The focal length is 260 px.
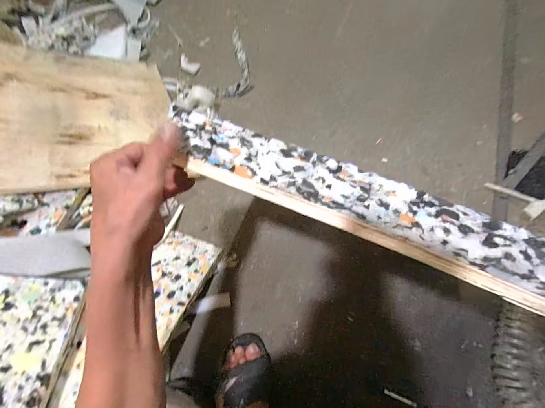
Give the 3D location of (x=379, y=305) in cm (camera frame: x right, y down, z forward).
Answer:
(25.6, 24.2, 61.4)

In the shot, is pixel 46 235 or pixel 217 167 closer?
pixel 217 167

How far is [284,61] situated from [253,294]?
2.626ft

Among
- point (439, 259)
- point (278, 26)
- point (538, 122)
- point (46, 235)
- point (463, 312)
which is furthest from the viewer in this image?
point (278, 26)

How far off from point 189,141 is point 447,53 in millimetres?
1085

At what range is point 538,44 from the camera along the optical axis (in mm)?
904

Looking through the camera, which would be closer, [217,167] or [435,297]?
[217,167]

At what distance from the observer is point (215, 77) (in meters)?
0.880

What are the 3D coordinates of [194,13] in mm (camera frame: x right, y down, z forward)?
(-311, -756, 1017)

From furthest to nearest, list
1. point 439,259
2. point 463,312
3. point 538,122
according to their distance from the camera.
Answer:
point 538,122 > point 463,312 > point 439,259

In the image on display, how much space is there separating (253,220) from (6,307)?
47.3 cm

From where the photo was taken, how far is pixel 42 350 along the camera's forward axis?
390mm

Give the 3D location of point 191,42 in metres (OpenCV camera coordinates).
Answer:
(-0.303, -0.600, 0.953)

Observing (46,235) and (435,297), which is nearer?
(46,235)

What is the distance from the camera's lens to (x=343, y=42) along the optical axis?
94.1 centimetres

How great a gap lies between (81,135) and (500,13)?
60.34 inches

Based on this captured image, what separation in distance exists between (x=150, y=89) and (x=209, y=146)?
2.300 ft

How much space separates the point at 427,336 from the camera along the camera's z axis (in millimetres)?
573

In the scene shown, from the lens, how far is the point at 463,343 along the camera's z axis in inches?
22.27

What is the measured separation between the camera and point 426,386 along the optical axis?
1.764ft

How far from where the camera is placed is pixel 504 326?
566 mm

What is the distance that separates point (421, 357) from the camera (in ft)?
1.839

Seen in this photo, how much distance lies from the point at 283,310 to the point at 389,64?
0.882 m
